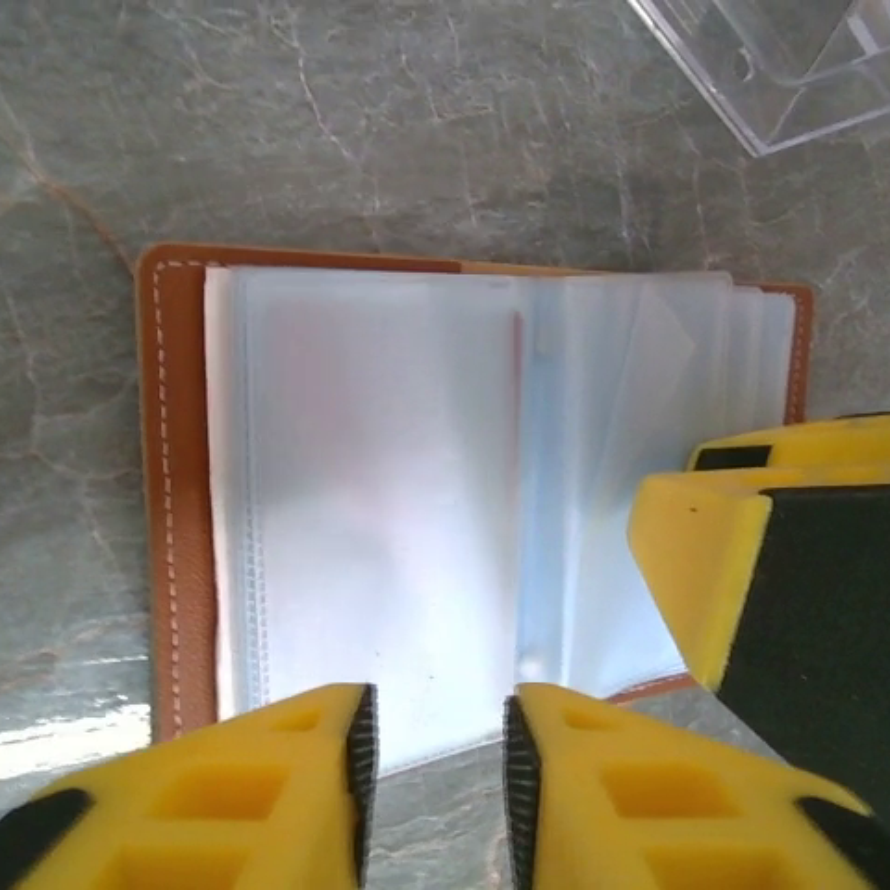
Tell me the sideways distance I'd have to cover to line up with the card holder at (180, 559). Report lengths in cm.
4.5 left

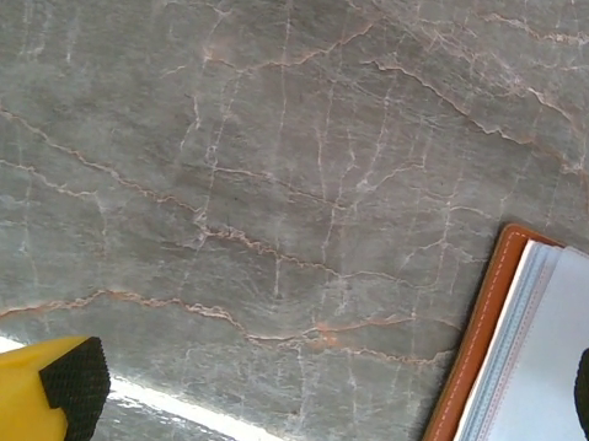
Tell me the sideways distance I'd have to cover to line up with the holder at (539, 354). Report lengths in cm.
7.7 right

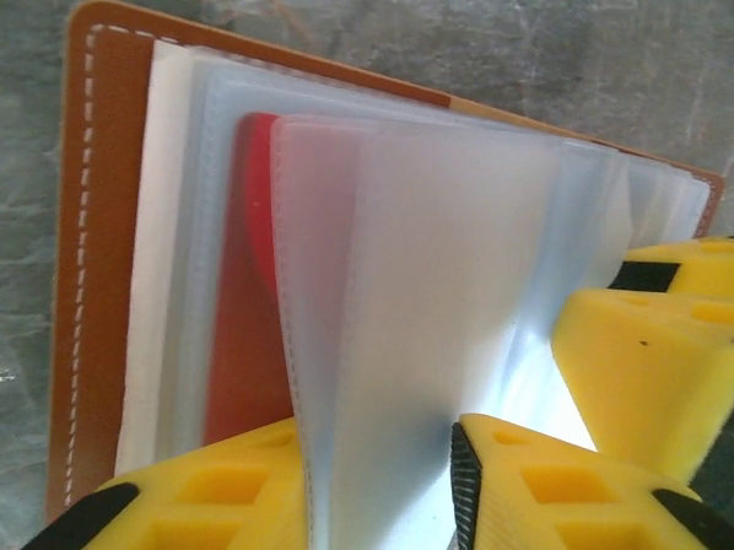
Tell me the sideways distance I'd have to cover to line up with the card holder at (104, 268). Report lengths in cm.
4.4 left

